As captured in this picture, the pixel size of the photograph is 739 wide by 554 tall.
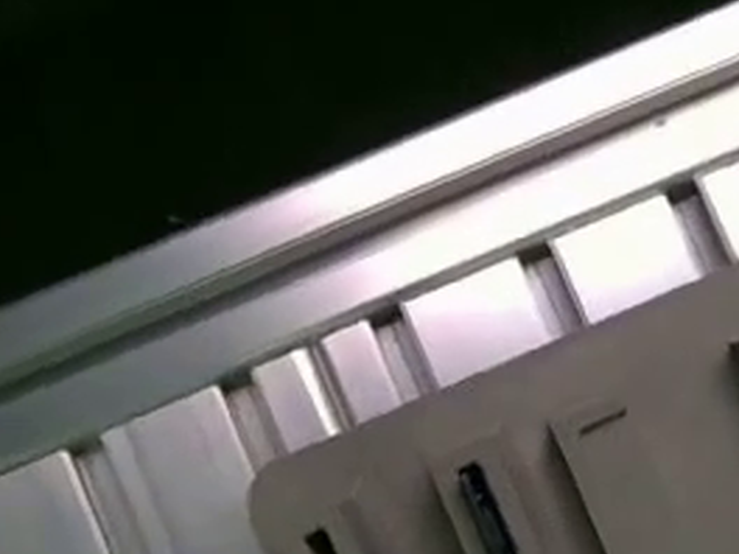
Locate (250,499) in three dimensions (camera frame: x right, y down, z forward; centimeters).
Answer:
(-2.8, 5.3, 26.7)

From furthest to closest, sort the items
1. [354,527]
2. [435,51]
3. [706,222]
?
[435,51] → [706,222] → [354,527]

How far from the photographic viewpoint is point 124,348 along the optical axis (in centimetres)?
28.3

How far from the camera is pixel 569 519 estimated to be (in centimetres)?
25.3

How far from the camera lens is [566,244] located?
0.271 m

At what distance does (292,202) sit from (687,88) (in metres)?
0.102

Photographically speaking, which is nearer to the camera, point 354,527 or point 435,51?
point 354,527

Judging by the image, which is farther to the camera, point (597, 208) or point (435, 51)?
point (435, 51)

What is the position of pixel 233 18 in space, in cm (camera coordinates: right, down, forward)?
(-11.7, -22.8, 104.0)

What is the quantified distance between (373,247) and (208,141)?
2.486 feet

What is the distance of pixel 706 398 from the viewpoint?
0.834 feet

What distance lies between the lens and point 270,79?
102.2cm

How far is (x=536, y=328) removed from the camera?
26.8cm

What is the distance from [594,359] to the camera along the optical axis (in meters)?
0.259

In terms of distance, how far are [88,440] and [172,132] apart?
2.513 ft

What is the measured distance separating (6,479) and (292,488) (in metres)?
0.070

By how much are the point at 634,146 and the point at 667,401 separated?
2.53 inches

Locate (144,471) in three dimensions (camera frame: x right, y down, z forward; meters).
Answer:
(-0.054, 0.047, 0.276)

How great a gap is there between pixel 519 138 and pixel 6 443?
0.475 feet

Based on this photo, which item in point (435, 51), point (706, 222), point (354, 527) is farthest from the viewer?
point (435, 51)

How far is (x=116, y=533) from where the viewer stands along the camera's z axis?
27.5cm

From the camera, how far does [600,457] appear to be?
24.7cm

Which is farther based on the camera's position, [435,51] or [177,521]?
[435,51]
